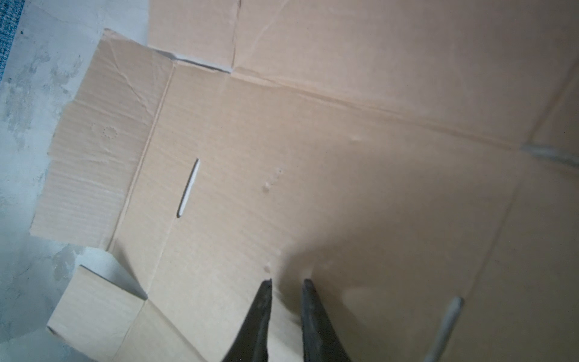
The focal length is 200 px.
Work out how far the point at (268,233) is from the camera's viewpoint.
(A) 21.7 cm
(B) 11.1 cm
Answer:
(B)
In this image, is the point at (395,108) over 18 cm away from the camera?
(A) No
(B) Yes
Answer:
(A)
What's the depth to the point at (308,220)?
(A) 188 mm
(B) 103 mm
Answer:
(B)
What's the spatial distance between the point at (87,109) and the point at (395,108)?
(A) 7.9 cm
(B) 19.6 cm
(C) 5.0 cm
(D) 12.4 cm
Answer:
(B)
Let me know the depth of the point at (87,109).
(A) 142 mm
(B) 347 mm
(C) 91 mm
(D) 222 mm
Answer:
(A)
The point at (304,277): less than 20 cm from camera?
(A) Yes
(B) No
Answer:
(A)
